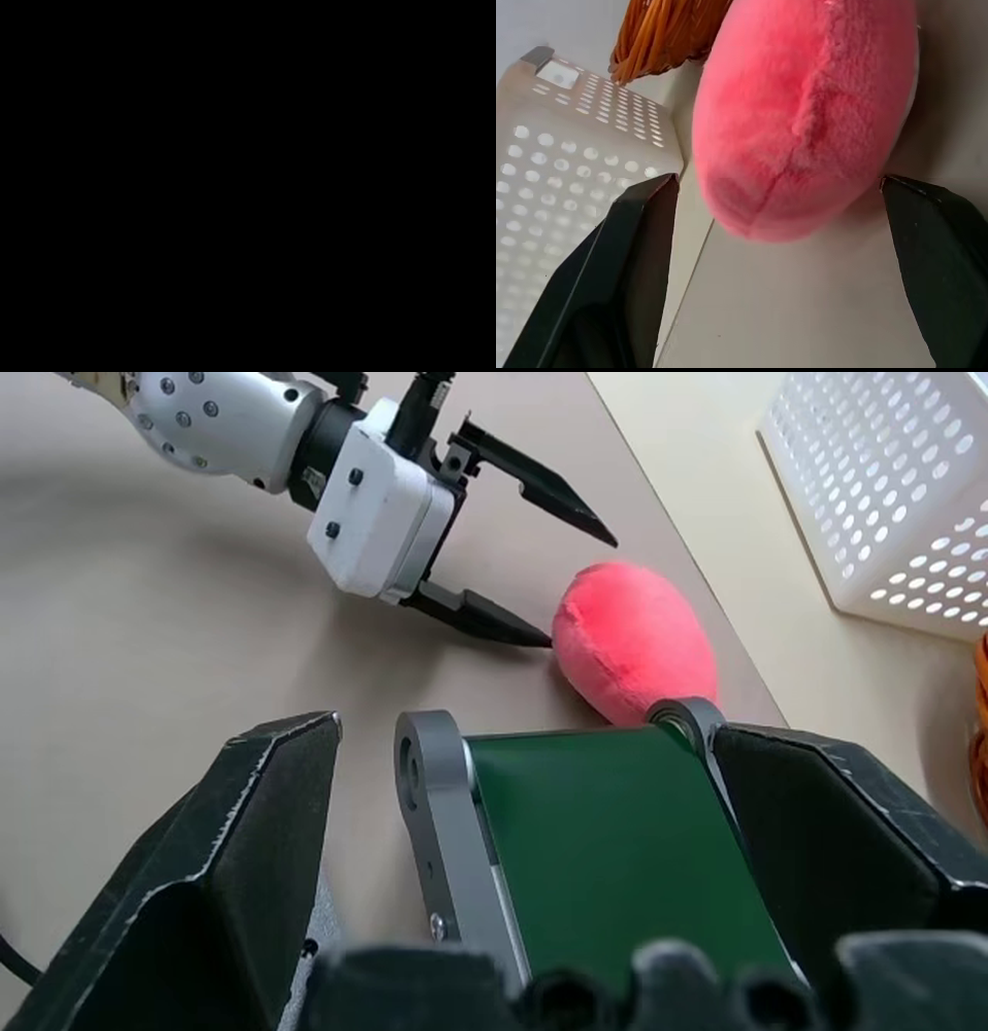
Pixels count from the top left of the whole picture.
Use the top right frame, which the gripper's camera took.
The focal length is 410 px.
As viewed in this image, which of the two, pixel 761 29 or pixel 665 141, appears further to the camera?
pixel 665 141

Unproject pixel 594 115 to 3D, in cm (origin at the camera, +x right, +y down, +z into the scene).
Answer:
(-10.3, -4.8, 28.1)

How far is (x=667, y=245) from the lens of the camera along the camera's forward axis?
9.9 centimetres

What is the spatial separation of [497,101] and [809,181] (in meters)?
0.25

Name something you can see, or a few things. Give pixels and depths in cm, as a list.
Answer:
- toy (812, 80): 8.1 cm

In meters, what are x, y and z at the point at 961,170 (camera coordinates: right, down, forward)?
(0.049, -0.003, 0.089)

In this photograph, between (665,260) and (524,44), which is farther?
(524,44)

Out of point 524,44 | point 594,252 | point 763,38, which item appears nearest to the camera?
point 594,252

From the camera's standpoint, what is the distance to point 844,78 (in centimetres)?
8.2

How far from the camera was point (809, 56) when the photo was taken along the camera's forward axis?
82mm

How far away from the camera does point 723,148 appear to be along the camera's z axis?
9.2 cm

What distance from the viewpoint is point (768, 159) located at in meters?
0.08

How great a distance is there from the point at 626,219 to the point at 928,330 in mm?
60

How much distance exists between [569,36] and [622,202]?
522 millimetres

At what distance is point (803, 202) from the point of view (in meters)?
0.09

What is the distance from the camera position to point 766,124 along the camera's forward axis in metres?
0.09

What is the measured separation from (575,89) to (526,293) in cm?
17.5

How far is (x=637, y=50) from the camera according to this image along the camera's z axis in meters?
0.31
